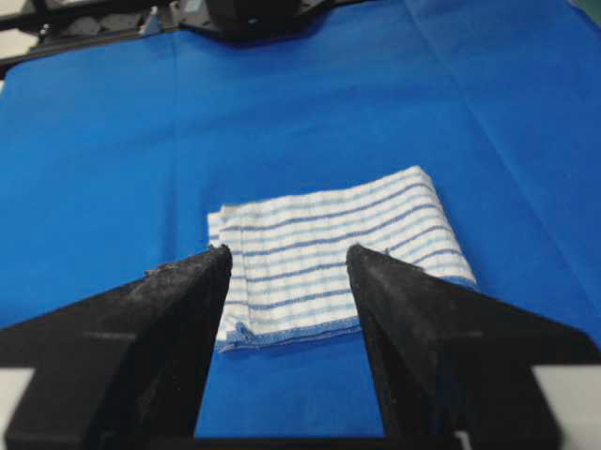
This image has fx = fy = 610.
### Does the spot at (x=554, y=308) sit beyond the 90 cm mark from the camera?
no

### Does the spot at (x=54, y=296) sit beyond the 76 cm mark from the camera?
no

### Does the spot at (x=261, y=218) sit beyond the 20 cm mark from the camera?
yes

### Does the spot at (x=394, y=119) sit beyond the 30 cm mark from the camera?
yes

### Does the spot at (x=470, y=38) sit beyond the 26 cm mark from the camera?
yes

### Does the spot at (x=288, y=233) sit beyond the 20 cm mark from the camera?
yes

